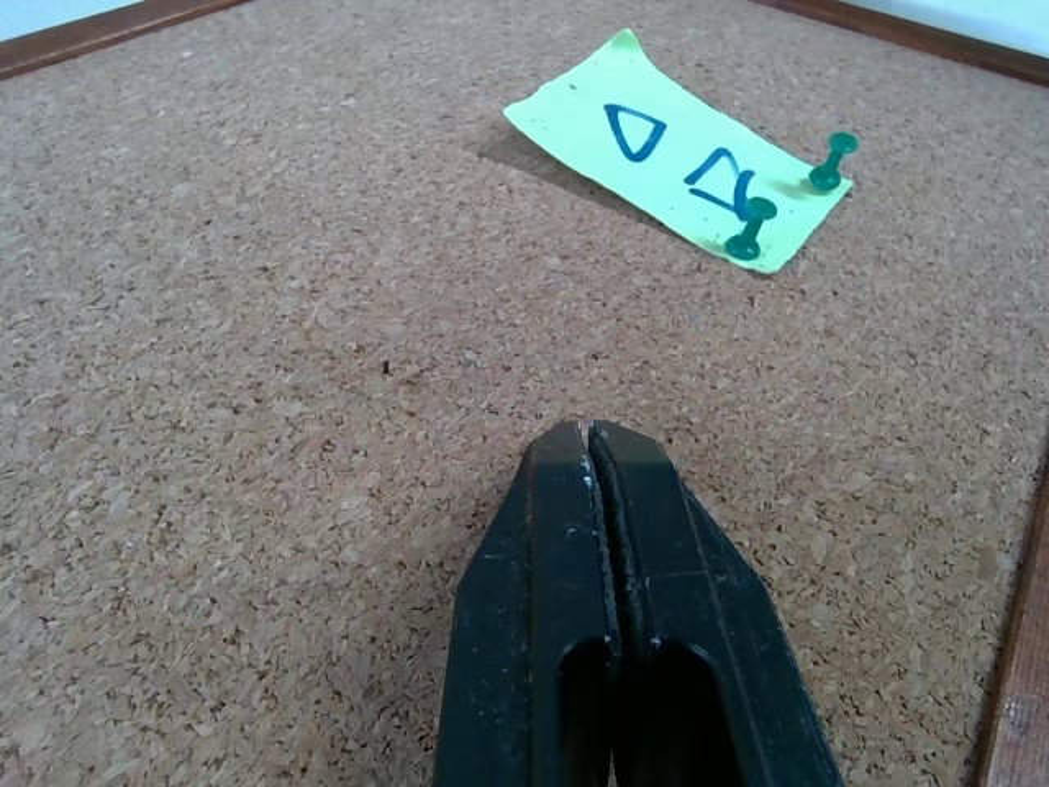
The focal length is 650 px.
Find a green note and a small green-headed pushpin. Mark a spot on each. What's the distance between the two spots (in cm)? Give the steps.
Green note: pixel (613, 118), depth ≈ 17.7 cm
Small green-headed pushpin: pixel (825, 176), depth ≈ 16.7 cm
Difference across the image ≈ 5.7 cm
Depth difference = 17.7 - 16.7 = 1.0 cm
Total distance = √(difference across the image² + depth difference²) = √(5.7² + 1.0²) = 5.8 cm
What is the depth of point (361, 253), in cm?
14.2
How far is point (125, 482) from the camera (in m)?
0.104
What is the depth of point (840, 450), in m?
0.117
